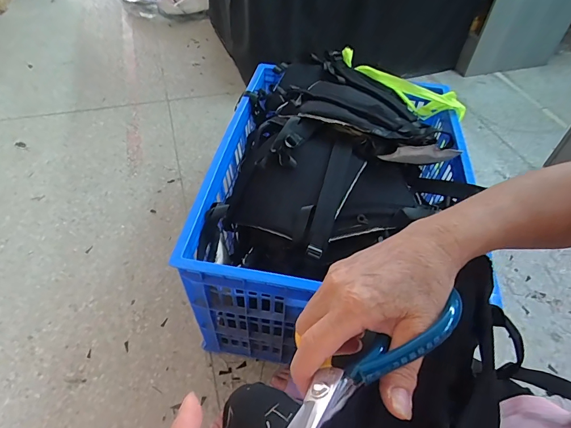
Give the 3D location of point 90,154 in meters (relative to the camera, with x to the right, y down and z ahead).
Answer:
(-0.857, -0.261, 1.636)

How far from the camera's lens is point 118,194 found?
1.478 meters

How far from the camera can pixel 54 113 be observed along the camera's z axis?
1.803 m

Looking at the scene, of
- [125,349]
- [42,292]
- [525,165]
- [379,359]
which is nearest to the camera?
[379,359]

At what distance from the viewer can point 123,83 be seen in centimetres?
195.5

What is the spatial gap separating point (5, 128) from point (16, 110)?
0.669 feet

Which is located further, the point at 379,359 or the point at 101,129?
the point at 101,129

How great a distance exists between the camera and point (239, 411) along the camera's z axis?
0.509 meters

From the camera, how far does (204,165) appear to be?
5.243ft

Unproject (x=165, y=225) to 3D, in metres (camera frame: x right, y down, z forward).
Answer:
(-0.444, 0.043, 1.376)

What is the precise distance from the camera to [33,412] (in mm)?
944

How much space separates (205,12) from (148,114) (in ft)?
3.706

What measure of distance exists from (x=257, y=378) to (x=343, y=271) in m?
0.869

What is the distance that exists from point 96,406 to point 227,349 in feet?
1.153

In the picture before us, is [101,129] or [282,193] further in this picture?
[101,129]

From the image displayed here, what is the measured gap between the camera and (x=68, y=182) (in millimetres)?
1519

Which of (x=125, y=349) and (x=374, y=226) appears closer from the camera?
(x=374, y=226)

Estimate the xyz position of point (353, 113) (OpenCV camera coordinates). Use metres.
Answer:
(0.175, -0.258, 0.960)

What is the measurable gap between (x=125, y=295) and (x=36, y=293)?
27.2cm

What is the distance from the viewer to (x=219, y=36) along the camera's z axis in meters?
2.386

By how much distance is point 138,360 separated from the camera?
3.388ft

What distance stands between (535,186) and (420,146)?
614mm

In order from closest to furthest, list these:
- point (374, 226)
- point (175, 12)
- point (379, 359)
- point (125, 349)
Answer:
point (379, 359)
point (374, 226)
point (125, 349)
point (175, 12)
